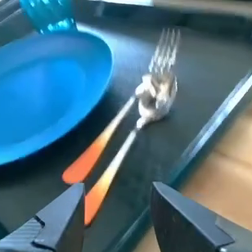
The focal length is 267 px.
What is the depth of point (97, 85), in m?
0.298
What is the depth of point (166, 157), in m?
0.228
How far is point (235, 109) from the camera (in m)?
0.216
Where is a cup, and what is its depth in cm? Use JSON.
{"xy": [47, 15], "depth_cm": 41.0}
